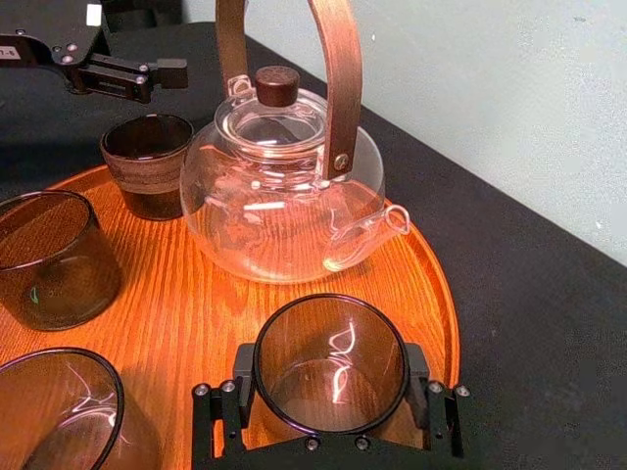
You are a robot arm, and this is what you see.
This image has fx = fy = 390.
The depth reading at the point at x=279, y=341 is 185 mm.
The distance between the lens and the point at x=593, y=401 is 215 mm.
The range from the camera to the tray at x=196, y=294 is 257 mm.
